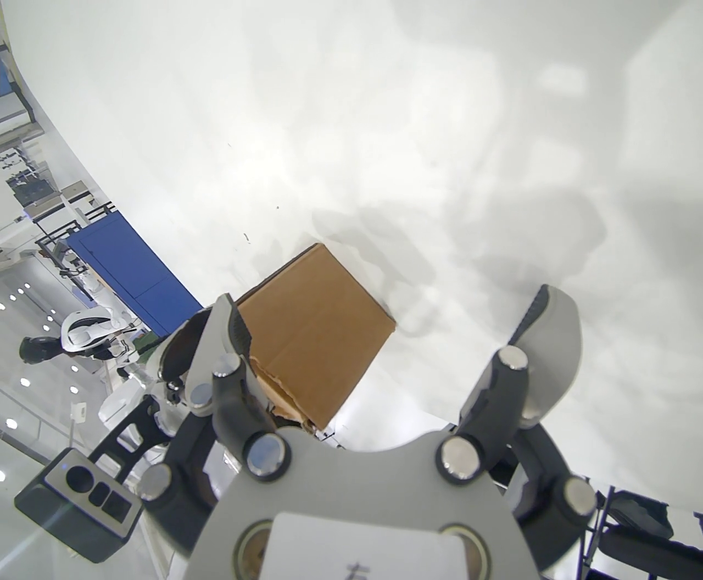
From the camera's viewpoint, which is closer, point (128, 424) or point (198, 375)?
point (198, 375)

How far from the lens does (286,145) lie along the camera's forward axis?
0.134 meters

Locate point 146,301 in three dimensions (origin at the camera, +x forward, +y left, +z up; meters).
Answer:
(1.038, 0.901, -0.098)

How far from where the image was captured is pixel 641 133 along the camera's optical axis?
0.063m

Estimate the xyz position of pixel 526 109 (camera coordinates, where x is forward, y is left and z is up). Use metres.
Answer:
(0.074, -0.046, 0.048)

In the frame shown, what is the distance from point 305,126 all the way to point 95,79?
0.263m

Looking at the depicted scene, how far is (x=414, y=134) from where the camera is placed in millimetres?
95

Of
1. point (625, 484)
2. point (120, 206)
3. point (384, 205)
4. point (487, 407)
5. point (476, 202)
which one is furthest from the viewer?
point (120, 206)

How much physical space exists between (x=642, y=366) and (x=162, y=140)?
0.335 metres

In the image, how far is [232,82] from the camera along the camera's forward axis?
127 mm

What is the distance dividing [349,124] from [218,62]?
83 millimetres

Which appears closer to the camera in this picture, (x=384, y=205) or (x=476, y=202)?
(x=476, y=202)

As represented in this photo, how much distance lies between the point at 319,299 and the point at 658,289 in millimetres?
143

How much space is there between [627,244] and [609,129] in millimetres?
36

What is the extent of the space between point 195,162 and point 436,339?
22.2 cm

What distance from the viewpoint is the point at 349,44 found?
0.288ft

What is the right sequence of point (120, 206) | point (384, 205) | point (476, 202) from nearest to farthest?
point (476, 202)
point (384, 205)
point (120, 206)

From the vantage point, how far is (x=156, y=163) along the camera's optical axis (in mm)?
245

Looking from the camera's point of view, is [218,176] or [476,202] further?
[218,176]

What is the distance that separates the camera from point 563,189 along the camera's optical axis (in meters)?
0.081

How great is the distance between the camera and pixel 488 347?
145mm

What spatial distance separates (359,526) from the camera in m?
0.044

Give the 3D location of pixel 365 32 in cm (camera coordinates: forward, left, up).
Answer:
(8.3, 0.0, 8.0)
